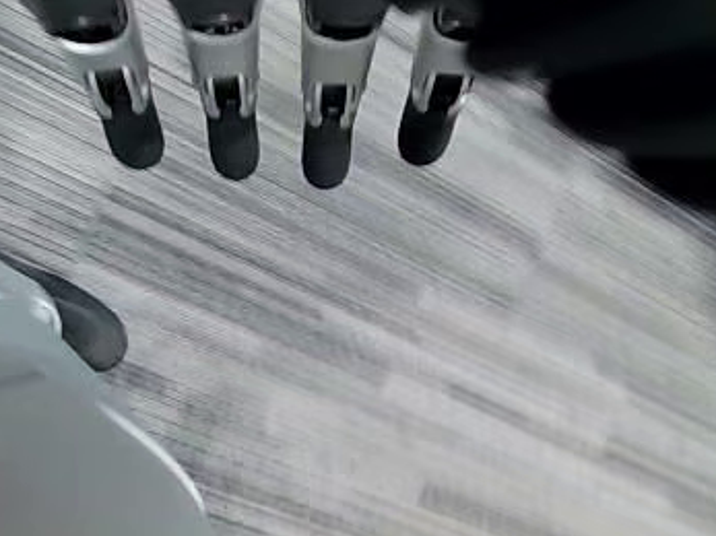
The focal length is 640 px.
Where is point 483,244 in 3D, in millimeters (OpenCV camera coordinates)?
(146, -28, 769)

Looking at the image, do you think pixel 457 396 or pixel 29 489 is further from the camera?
pixel 457 396

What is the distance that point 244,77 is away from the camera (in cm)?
16.5

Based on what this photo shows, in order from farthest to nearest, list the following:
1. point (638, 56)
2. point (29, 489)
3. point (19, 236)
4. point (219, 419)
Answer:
1. point (219, 419)
2. point (19, 236)
3. point (29, 489)
4. point (638, 56)

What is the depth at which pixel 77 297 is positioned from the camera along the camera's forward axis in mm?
590

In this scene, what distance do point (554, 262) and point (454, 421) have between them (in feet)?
0.756

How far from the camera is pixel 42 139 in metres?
0.580

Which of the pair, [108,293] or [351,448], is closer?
[108,293]

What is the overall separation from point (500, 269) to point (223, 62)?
0.658m

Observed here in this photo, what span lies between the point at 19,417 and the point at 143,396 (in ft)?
1.480

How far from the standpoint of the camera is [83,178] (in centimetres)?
59.8

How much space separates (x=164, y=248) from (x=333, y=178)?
47.7 cm

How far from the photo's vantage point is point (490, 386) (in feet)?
2.580

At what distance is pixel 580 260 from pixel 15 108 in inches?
25.55

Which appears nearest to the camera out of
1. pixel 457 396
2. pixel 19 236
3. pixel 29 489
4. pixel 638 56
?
pixel 638 56

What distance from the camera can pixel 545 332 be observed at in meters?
0.810

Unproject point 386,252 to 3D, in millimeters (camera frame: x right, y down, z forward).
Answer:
(30, -18, 725)

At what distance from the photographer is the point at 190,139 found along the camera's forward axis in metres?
0.635

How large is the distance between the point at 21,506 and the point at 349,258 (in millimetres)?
552

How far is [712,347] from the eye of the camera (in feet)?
2.979

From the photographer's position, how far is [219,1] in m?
0.122

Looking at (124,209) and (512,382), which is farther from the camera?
(512,382)

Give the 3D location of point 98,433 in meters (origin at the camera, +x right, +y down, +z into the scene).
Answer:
(-0.094, 0.059, 0.222)
